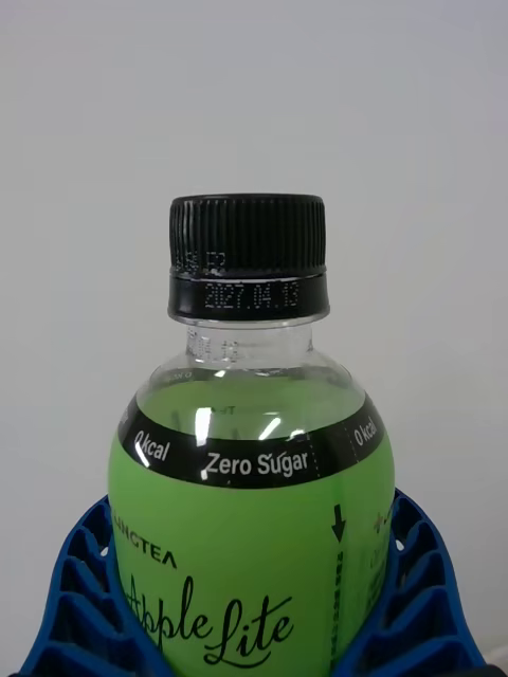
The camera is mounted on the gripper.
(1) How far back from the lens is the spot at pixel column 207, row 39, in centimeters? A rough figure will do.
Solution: 31
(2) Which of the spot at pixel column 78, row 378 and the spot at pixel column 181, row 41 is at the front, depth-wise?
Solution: spot at pixel column 181, row 41
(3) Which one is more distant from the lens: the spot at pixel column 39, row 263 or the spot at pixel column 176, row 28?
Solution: spot at pixel column 39, row 263
